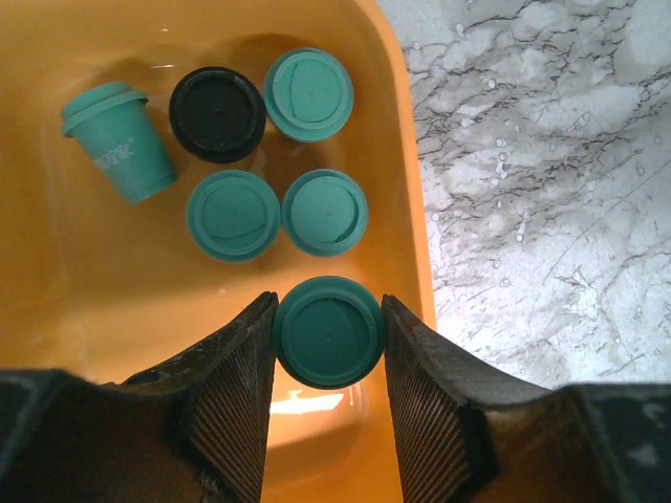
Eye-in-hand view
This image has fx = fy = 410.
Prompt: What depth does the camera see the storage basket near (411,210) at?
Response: Close to 5.9 in.

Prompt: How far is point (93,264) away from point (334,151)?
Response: Close to 4.9 in.

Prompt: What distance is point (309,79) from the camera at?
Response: About 6.3 in.

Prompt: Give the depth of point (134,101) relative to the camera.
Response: Depth: 6.3 in.

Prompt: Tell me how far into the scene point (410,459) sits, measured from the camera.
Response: It's roughly 3.6 in from the lens.

